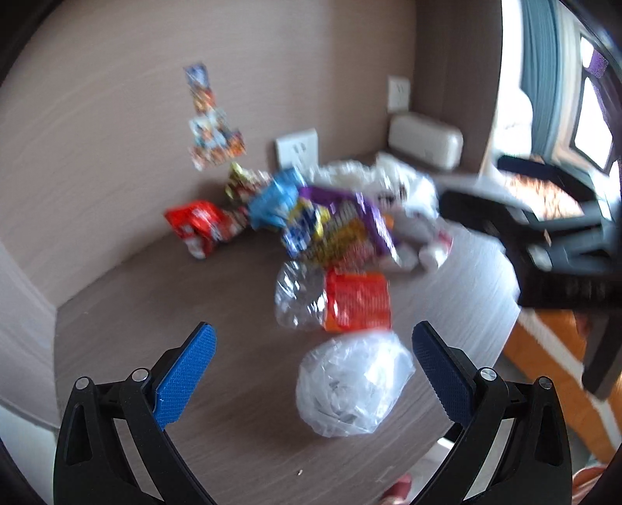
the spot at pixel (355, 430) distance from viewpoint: 143 mm.
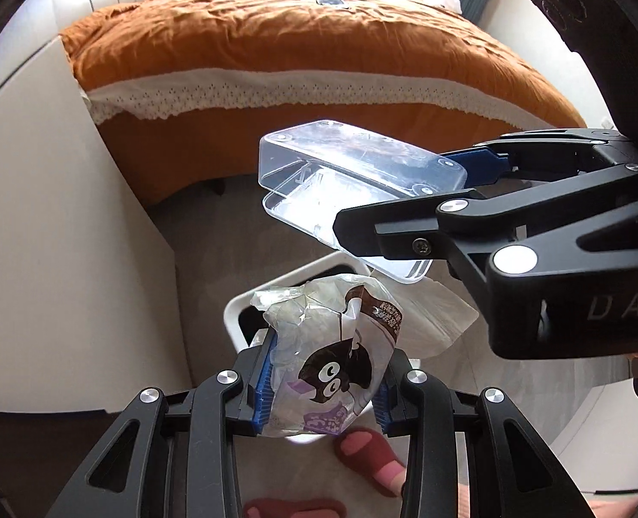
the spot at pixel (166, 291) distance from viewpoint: 446 mm.
